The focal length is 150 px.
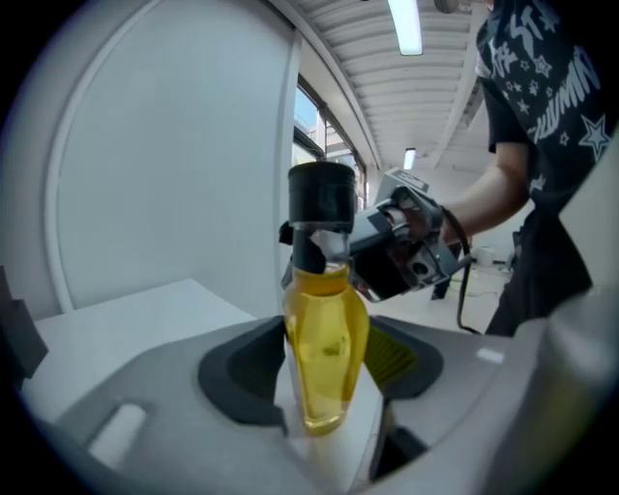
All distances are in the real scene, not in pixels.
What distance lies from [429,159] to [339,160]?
255.1 cm

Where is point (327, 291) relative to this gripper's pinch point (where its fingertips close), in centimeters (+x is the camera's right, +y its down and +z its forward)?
(-0.1, -2.7, -2.9)

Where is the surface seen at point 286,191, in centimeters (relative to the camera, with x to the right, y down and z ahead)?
(-15.0, -28.6, 75.1)

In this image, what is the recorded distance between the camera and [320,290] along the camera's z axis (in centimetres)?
8.1

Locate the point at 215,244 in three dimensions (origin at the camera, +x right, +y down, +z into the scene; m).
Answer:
(-0.369, -0.002, 0.479)

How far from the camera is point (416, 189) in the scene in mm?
137

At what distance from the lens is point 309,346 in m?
0.079

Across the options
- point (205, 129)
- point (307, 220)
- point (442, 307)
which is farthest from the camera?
point (442, 307)

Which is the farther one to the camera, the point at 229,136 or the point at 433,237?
the point at 229,136

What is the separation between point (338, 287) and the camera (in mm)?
82

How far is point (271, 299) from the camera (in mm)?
751

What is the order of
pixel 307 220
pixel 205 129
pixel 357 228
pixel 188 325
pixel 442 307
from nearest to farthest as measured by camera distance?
pixel 307 220 < pixel 357 228 < pixel 188 325 < pixel 205 129 < pixel 442 307

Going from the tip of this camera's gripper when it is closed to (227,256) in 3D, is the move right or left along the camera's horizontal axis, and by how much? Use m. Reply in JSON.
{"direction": "left", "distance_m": 0.354}

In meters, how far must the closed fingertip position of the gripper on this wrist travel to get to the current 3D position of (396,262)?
0.106

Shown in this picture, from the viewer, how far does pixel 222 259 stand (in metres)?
0.510

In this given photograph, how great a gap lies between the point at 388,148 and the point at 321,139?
2237 mm

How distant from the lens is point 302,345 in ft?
0.261

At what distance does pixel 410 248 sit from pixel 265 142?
0.774m

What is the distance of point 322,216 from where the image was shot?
75 millimetres

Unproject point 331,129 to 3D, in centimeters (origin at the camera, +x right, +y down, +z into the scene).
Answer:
(23.0, -160.8, 169.7)

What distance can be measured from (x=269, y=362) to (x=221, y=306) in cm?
26.7

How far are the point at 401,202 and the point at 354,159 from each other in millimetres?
3184

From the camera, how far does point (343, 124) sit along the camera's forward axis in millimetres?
1885

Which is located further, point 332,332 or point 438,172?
point 438,172

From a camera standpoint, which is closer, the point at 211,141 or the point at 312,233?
the point at 312,233

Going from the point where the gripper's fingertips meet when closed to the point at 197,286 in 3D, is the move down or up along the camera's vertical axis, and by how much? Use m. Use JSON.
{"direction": "down", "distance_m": 0.070}

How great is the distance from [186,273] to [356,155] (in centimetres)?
336.5
